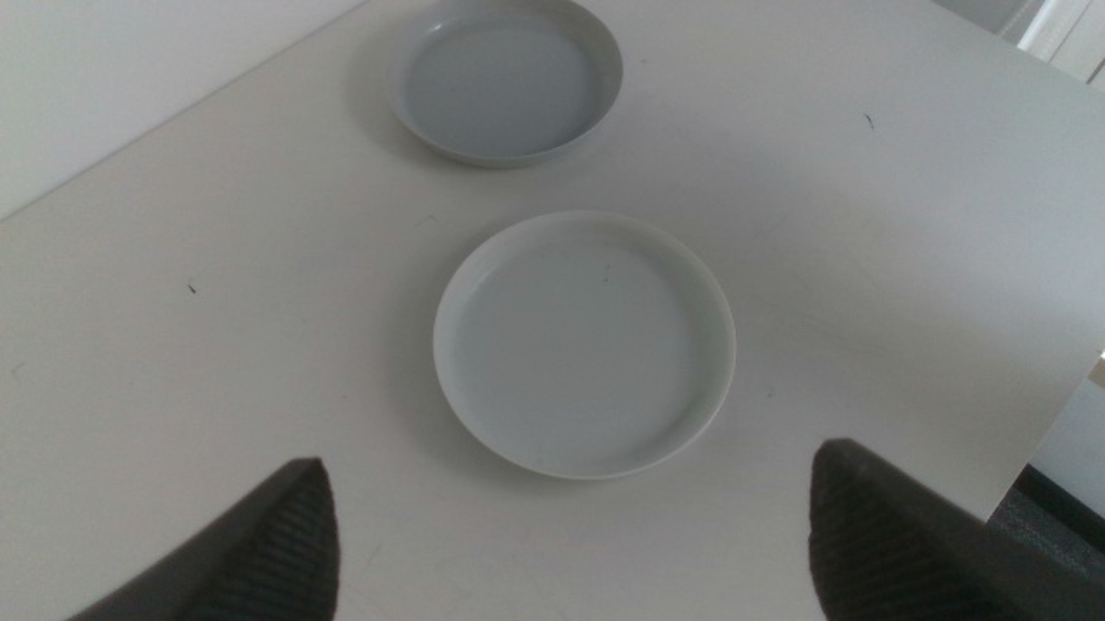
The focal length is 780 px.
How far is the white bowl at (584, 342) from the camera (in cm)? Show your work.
Real span: about 18.7 cm
Edges: (434, 345), (734, 345)
Span in the image = 734 - 434 = 300 px
Depth = focal length * real span / span in the image = 780 * 18.7 / 300 = 48.6 cm
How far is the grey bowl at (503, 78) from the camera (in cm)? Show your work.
Real span: about 18.9 cm
Edges: (391, 83), (620, 83)
Span in the image = 620 - 391 = 229 px
Depth = focal length * real span / span in the image = 780 * 18.9 / 229 = 64.4 cm
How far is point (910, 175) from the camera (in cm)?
59.8
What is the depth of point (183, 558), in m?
0.088
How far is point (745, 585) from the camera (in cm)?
42.9
